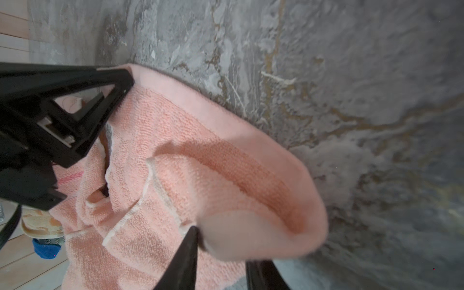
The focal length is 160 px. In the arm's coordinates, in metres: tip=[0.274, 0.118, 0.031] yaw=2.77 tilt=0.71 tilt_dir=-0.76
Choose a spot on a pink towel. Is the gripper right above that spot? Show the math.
Pink towel: pixel (200, 163)
Where the gripper would land: (219, 234)
Offset right in the picture ~ -0.023 m
Offset up in the picture ~ 0.033 m
Picture right, in the arm's axes = (cos(yaw), sin(yaw)) = (cos(2.77), sin(2.77)) = (-0.932, 0.363)
Picture up, in the arm's axes = (-sin(yaw), cos(yaw)) = (-0.363, -0.932)
Move = offset right * picture right + offset up * picture up = -0.023 * (-0.932, 0.363) + 0.033 * (-0.363, -0.932) = (0.009, -0.039) m
Goal = tip + move = (0.274, 0.118) + (0.009, -0.039) = (0.283, 0.079) m
Length of the move = sqrt(0.009**2 + (-0.039)**2) = 0.040 m
Lined up (within 0.02 m)? 0.040 >= 0.02, so no
